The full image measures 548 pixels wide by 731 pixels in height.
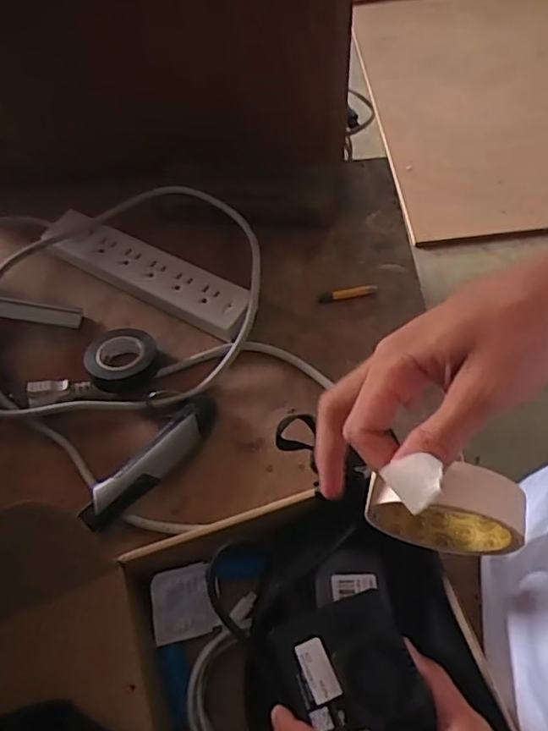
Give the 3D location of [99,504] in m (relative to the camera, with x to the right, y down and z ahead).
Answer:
(-0.137, 0.109, 0.458)

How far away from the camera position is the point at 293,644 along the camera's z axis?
0.332 metres

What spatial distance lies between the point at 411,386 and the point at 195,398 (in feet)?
0.845

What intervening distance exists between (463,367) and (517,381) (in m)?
0.025

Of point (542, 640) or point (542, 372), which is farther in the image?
point (542, 640)

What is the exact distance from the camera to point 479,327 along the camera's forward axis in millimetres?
273

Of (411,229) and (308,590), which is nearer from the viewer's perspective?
(308,590)

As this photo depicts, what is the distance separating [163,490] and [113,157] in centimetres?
40.8

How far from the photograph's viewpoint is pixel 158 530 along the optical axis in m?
0.464

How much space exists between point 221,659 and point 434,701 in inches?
6.19

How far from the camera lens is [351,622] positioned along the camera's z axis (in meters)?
0.334

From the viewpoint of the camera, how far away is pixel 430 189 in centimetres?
180.4

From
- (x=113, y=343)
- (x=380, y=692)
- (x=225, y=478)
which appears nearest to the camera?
(x=380, y=692)

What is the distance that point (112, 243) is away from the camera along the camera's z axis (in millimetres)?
605

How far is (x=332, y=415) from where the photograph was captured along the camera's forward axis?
334mm

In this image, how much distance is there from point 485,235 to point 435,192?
21.5cm

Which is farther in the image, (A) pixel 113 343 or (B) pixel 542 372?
(A) pixel 113 343

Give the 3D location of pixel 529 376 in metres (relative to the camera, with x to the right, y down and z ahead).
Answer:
(0.119, 0.005, 0.273)

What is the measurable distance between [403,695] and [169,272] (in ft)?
1.359

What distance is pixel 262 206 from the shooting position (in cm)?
60.9

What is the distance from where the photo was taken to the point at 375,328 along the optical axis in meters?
0.550

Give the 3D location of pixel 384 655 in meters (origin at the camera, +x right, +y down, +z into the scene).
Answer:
(0.060, 0.158, 0.318)

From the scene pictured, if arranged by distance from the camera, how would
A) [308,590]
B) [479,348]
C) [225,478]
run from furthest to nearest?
1. [225,478]
2. [308,590]
3. [479,348]
